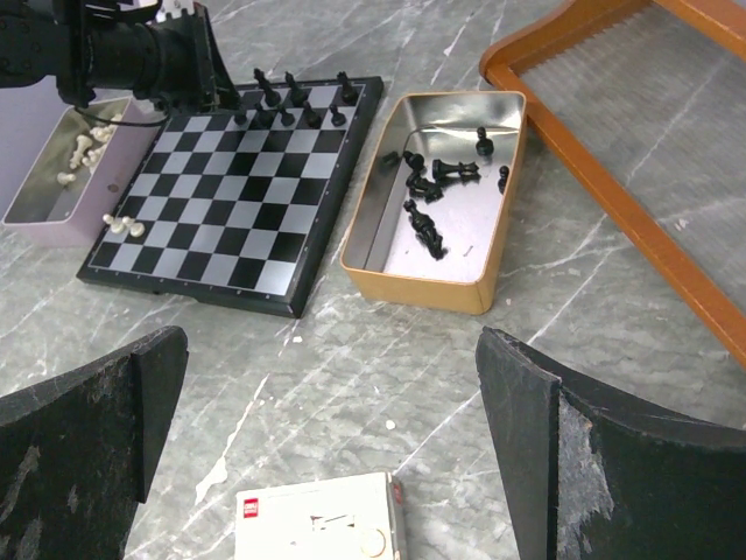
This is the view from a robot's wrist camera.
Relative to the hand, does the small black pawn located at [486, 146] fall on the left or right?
right
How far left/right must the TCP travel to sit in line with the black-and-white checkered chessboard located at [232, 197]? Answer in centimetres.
11.8 centimeters left
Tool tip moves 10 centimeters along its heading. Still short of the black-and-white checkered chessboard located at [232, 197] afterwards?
yes
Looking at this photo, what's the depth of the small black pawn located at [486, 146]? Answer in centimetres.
46.2 centimeters
